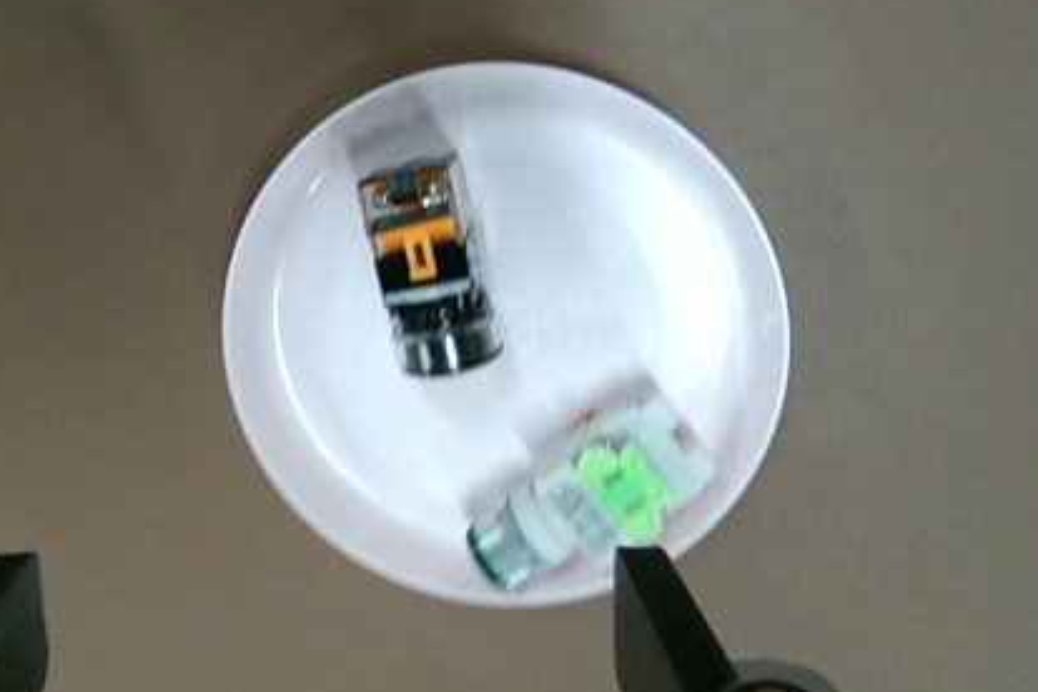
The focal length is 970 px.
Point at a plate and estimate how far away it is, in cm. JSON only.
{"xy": [628, 259], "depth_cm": 31.4}
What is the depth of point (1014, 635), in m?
0.323
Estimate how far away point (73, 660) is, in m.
0.384
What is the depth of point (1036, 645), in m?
0.323
